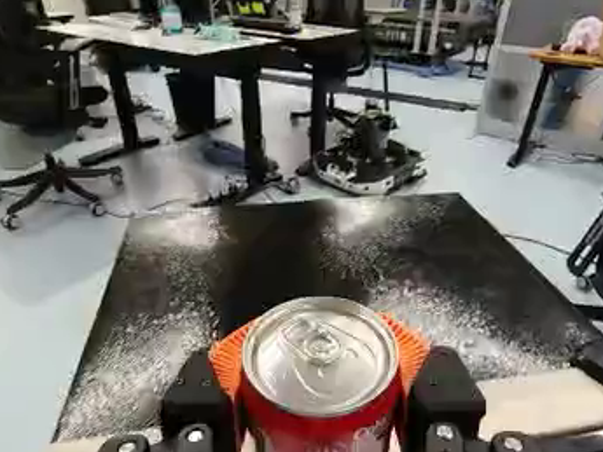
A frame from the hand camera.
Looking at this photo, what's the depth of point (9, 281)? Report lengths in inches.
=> 66.3
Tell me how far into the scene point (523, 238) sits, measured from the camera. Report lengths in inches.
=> 81.4
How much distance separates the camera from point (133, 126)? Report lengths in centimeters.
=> 294.1
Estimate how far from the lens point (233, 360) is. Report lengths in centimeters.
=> 15.6
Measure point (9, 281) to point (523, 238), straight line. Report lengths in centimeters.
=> 232.5
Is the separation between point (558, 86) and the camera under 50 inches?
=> No.
